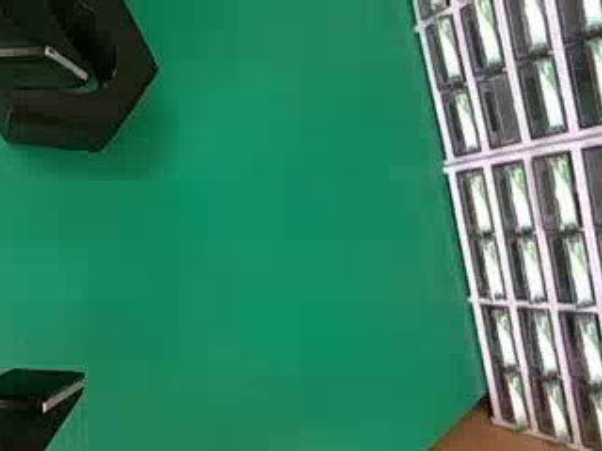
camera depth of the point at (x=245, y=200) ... 0.322 metres
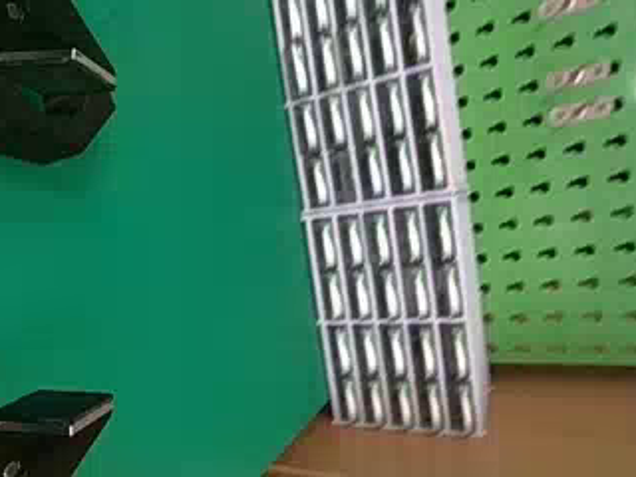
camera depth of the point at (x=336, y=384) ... 0.654 metres
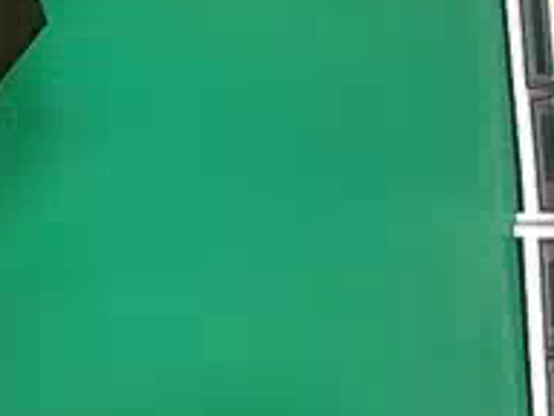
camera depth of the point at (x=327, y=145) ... 0.316 metres
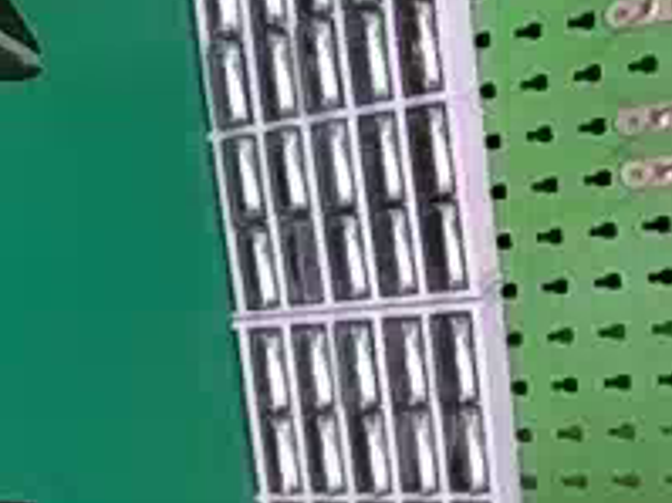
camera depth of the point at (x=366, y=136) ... 0.612 metres
